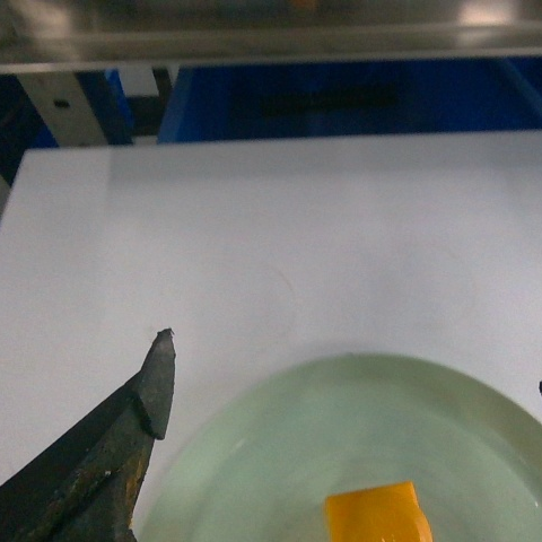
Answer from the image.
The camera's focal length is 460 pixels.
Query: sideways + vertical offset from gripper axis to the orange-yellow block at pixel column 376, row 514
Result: 0.9 centimetres to the right; 5.7 centimetres down
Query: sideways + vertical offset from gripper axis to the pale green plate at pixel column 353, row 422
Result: 0.9 centimetres to the right; 8.3 centimetres down
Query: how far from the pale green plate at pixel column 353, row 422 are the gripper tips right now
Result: Roughly 10.5 centimetres
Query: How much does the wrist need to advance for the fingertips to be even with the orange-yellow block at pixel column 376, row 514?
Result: Roughly 0.6 centimetres
